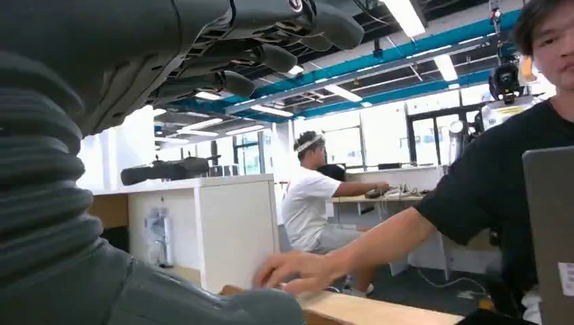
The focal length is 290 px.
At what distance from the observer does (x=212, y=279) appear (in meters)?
0.478

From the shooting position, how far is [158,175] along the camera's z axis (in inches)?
23.91

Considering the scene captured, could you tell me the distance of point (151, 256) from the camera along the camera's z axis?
0.801m

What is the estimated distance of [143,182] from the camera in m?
0.604

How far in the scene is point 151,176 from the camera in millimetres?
610

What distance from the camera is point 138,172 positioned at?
2.049 ft
